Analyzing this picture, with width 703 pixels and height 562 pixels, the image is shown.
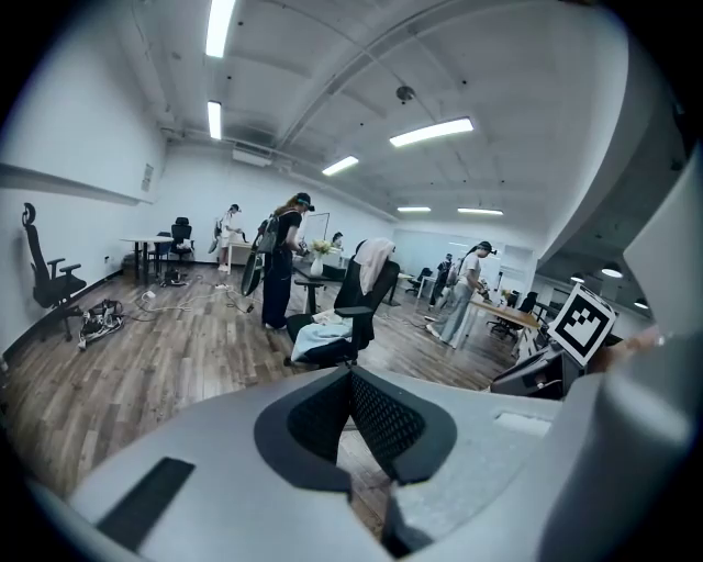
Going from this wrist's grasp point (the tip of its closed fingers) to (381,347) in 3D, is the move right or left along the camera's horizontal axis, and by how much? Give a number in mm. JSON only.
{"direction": "right", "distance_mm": 379}

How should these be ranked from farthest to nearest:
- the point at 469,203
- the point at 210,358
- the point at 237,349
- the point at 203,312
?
the point at 469,203, the point at 203,312, the point at 237,349, the point at 210,358

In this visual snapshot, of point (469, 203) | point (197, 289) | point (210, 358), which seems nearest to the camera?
point (210, 358)

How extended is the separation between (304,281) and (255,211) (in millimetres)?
3845

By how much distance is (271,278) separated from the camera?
162.6cm

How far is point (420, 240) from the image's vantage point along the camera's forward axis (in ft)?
19.214

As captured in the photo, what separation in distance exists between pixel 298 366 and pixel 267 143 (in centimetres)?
487.0

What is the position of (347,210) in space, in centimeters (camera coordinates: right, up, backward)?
(-5.5, 245.0, -536.4)

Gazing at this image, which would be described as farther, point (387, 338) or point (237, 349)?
point (387, 338)

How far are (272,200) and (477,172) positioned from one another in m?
5.328

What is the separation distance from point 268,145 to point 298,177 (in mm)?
1157

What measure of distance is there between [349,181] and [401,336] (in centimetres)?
482.7

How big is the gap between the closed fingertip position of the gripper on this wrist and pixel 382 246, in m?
1.104

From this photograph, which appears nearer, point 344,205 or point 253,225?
point 253,225

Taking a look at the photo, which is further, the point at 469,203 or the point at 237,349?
the point at 469,203

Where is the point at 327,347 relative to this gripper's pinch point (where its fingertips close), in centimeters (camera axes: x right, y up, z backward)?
(-13.3, -33.0, -81.8)

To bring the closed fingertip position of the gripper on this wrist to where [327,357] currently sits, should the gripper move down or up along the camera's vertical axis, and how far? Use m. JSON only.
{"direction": "down", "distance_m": 0.391}

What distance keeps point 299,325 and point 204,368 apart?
2.771 feet

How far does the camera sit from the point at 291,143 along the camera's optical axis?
3.339 m

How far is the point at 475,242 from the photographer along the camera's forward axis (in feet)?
14.258

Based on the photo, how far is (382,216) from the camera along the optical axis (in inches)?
244.18

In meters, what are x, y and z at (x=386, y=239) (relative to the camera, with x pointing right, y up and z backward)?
(0.276, 0.317, -1.203)

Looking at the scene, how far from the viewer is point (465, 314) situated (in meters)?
2.023

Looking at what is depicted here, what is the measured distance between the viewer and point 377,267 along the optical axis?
114.7 cm

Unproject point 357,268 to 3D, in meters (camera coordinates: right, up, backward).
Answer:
(0.067, 0.112, -1.342)

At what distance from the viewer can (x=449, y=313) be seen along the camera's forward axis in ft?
7.207

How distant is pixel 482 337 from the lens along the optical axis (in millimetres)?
2691
